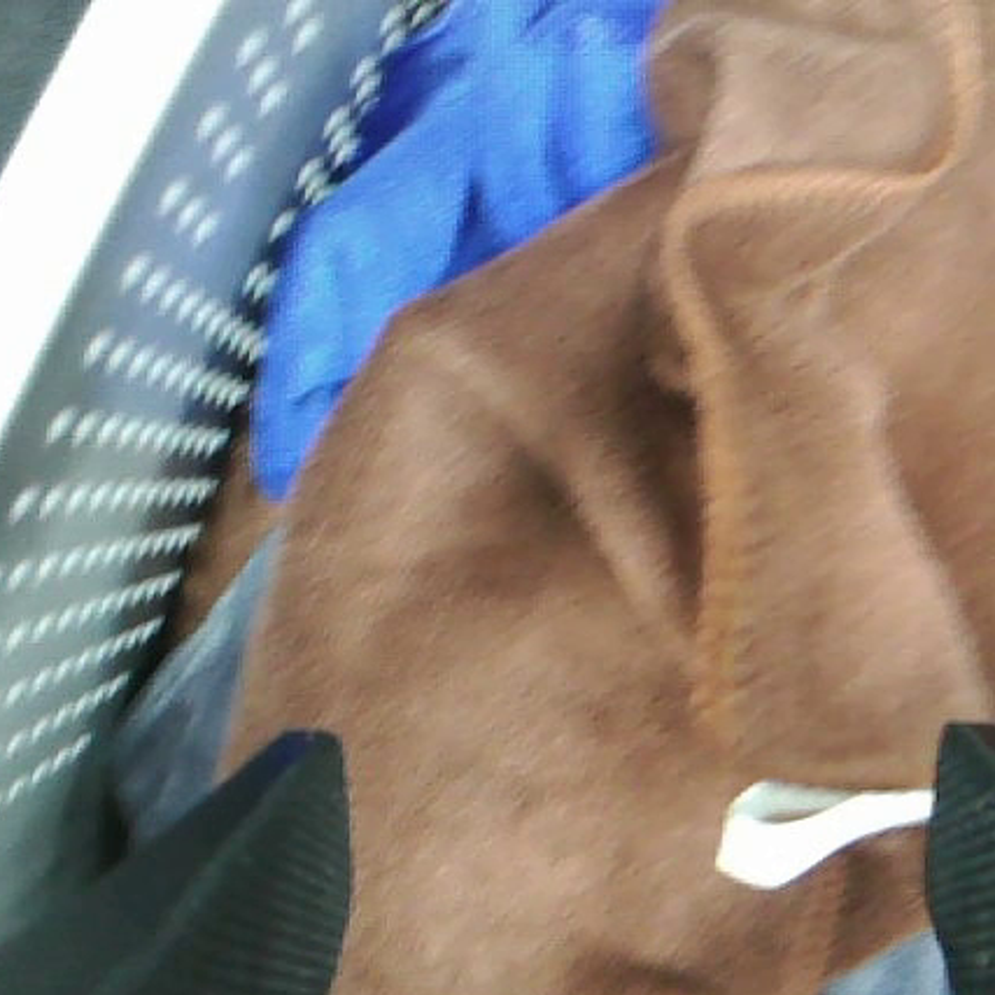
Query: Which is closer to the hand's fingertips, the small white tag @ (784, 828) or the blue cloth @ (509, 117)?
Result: small white tag
